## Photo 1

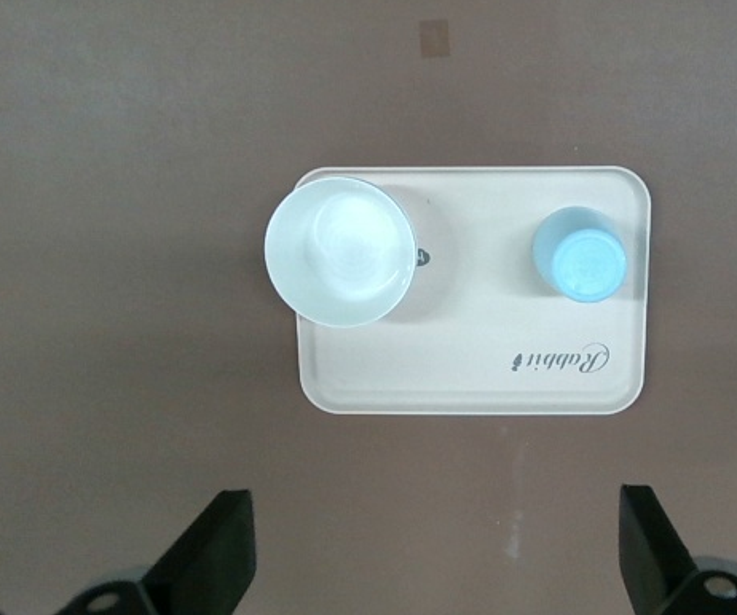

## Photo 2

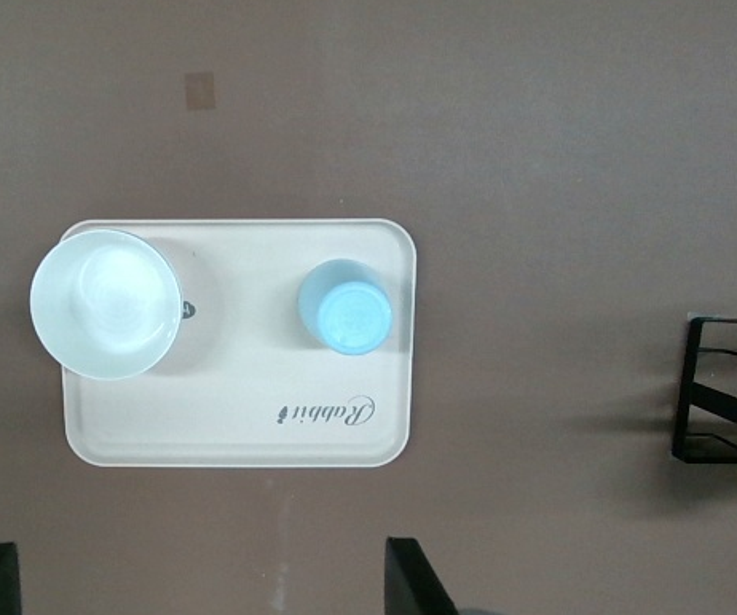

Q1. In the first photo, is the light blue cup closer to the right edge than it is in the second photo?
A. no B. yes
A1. B

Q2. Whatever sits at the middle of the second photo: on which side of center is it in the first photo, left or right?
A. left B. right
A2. B

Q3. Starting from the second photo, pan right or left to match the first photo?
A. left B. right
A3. A

